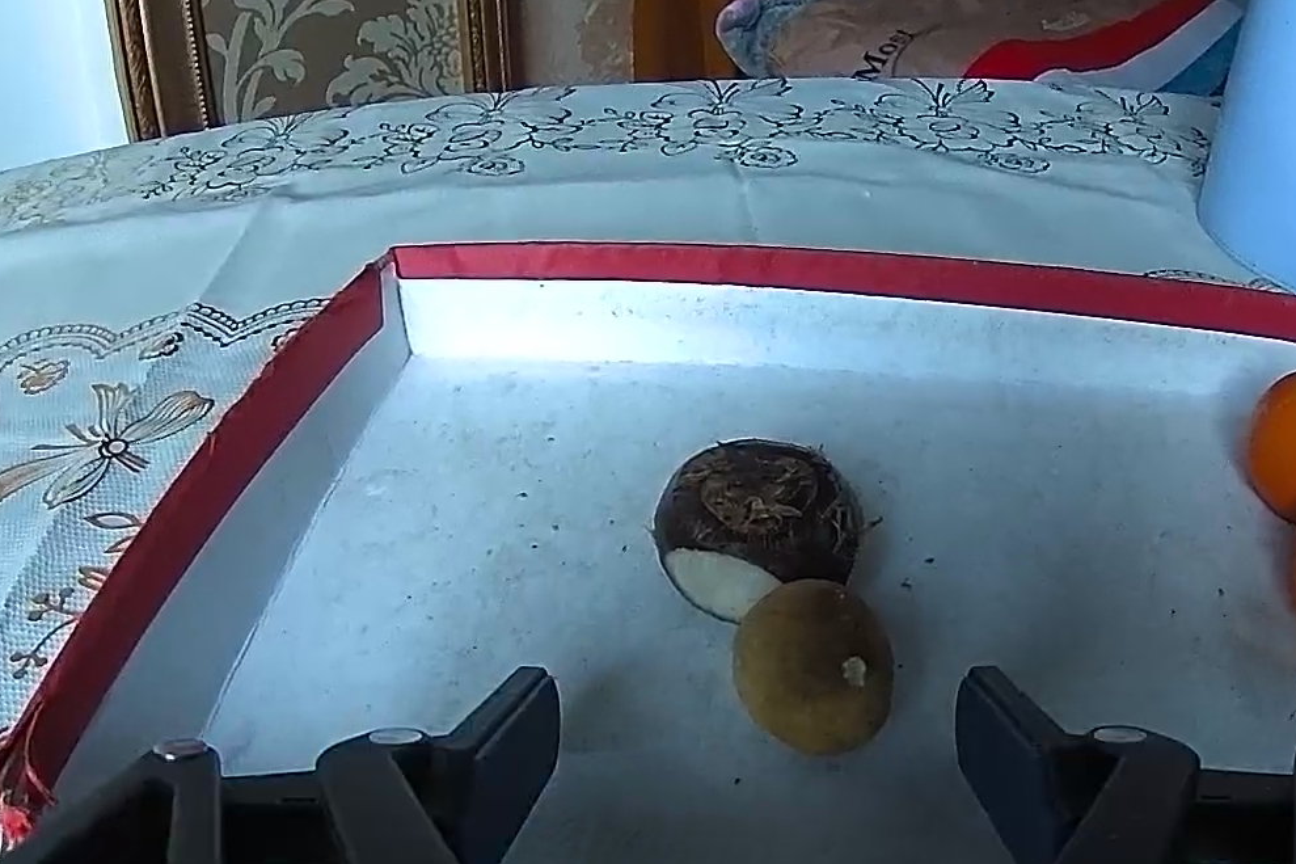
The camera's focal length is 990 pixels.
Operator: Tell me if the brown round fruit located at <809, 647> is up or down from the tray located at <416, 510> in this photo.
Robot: Down
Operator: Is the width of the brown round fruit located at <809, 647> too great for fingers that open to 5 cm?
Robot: Nope
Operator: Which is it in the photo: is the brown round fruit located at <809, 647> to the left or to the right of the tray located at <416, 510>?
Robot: Right
